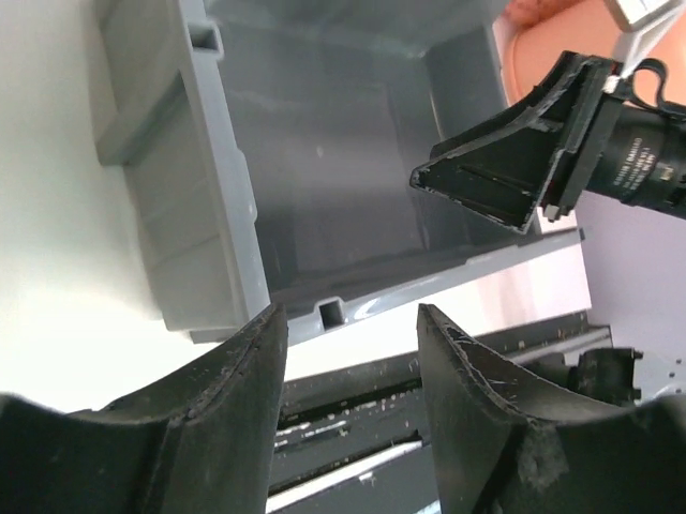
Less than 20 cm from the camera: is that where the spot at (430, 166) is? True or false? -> false
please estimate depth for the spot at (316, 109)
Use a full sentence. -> Seen from the camera, the spot at (316, 109) lies at a depth of 46.9 cm.
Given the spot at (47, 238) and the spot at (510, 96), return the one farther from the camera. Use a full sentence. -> Comparing the spot at (47, 238) with the spot at (510, 96), the object at greater depth is the spot at (510, 96).
